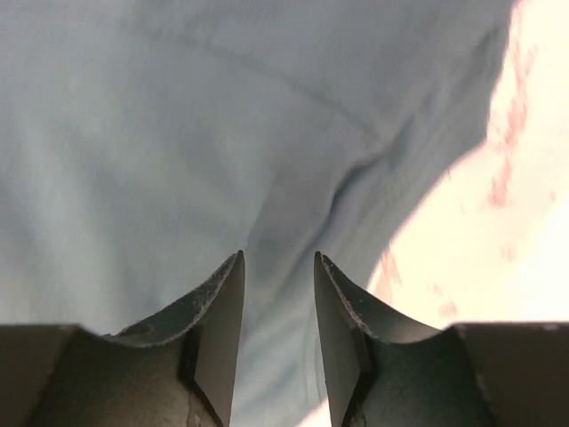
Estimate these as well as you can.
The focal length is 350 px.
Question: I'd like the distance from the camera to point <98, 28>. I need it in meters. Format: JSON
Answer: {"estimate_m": 0.131}

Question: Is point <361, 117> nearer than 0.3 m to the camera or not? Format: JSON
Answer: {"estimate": true}

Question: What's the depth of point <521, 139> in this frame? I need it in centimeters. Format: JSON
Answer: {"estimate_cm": 18.9}

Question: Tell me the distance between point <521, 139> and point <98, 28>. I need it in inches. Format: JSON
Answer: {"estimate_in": 8.3}

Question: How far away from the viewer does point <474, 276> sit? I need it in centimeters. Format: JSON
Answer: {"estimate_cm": 21.2}

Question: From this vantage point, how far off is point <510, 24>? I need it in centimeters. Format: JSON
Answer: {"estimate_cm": 16.8}

